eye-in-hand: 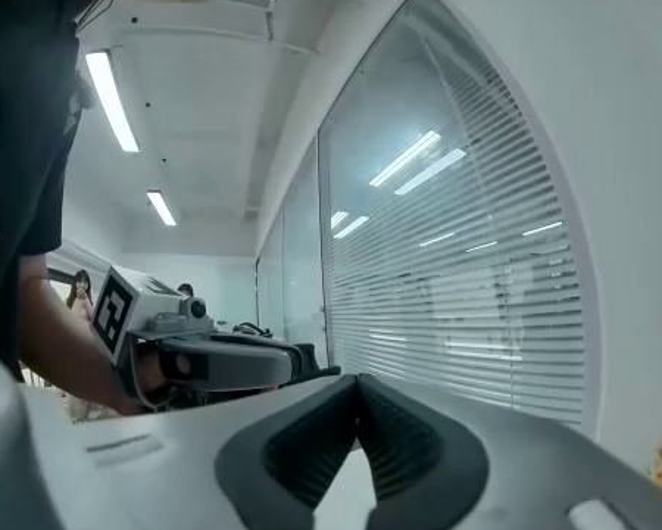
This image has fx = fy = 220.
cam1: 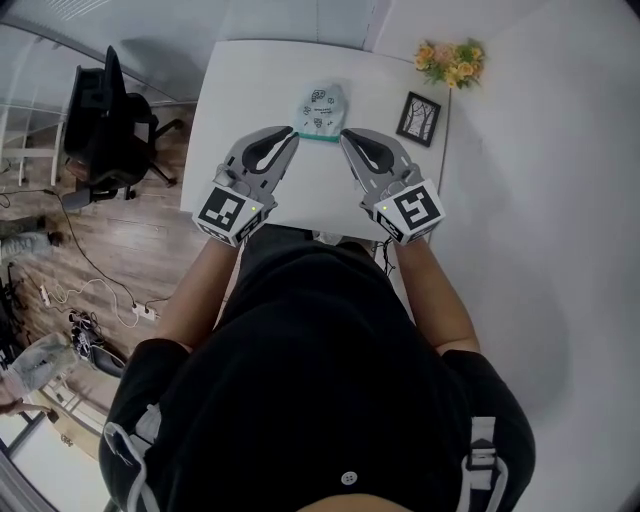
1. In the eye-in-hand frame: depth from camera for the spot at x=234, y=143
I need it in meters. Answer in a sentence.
The camera is 2.98m from the spot at x=234, y=143.
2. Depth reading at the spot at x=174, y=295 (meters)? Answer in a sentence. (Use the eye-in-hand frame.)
I'd estimate 0.20m.
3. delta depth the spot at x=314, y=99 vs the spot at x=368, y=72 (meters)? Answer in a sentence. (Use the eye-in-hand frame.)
The spot at x=314, y=99 sits 0.70m further back.
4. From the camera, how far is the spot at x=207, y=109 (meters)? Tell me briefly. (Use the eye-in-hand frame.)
2.32m, roughly.
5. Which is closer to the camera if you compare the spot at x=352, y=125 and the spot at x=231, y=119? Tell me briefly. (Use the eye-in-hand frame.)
the spot at x=352, y=125
